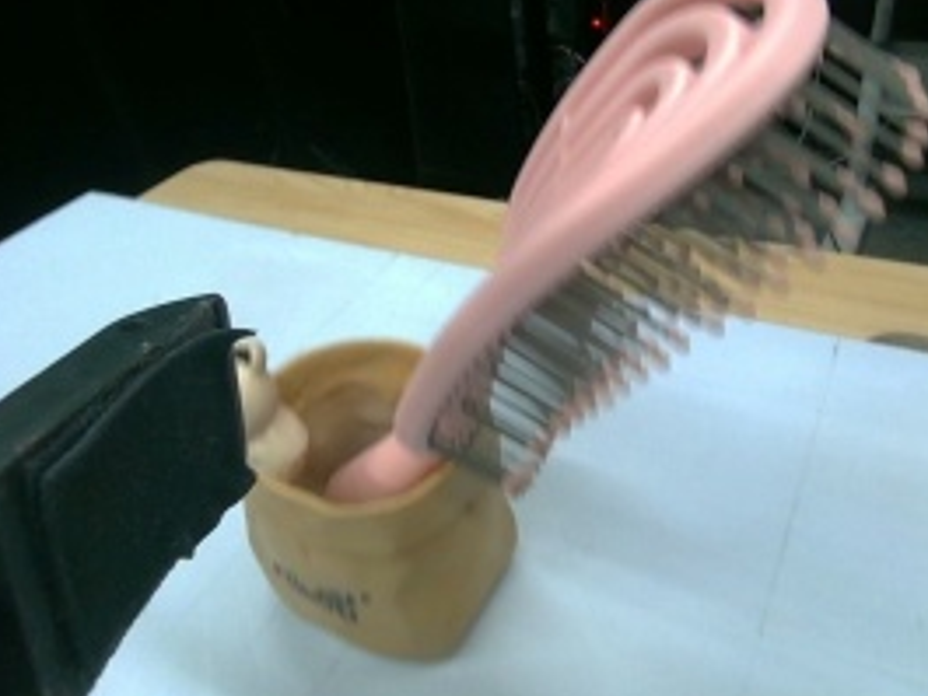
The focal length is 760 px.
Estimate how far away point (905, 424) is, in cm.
29.5
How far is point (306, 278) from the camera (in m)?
0.426
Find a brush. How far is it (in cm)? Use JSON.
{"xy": [733, 138], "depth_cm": 9.3}
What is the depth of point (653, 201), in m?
0.096
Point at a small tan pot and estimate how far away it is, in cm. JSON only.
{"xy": [383, 568], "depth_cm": 20.8}
